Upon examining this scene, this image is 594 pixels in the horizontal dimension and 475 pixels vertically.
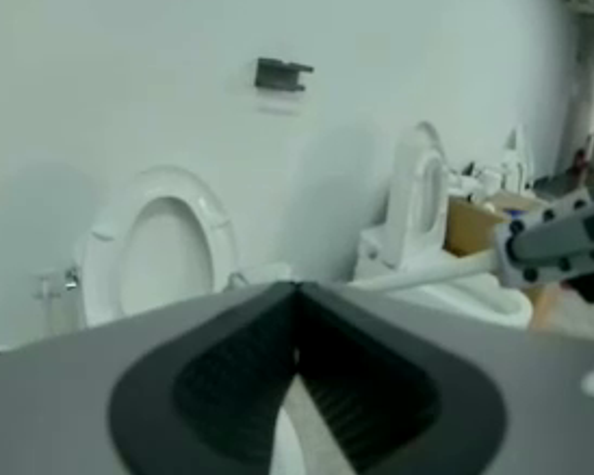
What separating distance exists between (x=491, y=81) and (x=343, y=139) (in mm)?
1494

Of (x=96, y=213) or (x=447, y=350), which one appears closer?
(x=447, y=350)

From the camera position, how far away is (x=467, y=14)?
59.51 inches

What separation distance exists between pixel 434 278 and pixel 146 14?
937 millimetres

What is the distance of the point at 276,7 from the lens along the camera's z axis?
90.0 centimetres

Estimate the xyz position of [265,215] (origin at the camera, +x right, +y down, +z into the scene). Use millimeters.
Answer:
(-122, -81, 1278)

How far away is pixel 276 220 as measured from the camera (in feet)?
4.33

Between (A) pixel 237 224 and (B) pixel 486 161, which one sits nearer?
(A) pixel 237 224

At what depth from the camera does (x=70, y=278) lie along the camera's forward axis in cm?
65.4

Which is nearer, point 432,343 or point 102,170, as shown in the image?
point 432,343

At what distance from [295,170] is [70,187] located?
79.8 centimetres

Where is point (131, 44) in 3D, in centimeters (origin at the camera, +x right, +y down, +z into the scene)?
(-47.0, -50.8, 72.7)

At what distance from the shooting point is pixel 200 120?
954mm

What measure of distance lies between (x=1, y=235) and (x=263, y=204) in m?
0.88

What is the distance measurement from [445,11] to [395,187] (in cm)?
111.7

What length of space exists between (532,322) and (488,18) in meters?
1.86

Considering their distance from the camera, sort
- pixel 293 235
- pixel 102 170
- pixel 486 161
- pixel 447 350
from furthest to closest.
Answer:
pixel 486 161
pixel 293 235
pixel 102 170
pixel 447 350

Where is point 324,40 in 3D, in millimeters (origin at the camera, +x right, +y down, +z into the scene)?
(110, -728, 1060)

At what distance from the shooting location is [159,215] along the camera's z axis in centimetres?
71.8

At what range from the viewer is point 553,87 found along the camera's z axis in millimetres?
2986

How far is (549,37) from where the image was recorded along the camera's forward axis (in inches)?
98.45

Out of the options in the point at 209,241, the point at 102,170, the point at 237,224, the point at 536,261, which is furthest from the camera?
the point at 237,224

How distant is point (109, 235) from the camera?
0.62m
